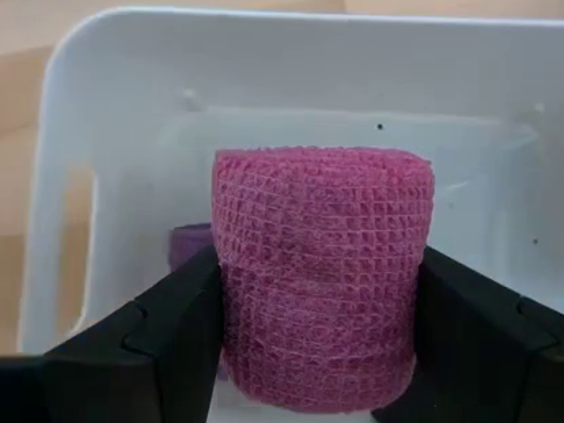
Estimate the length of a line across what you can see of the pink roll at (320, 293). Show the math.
Real size ≈ 5.4 cm
Endpoints: (317, 413), (324, 149)
Size in pixels = √((324 - 317)² + (413 - 149)²) = 264 px
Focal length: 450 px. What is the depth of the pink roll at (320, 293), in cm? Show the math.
Distance from the camera = focal length × real size / size in pixels = 450 × 5.4 / 264 = 9.2 cm
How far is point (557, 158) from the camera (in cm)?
19.4
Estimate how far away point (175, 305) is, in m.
0.072
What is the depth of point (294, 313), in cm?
8.7
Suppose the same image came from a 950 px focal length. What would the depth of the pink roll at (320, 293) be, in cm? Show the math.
Distance from the camera = focal length × real size / size in pixels = 950 × 5.4 / 264 = 19.4 cm
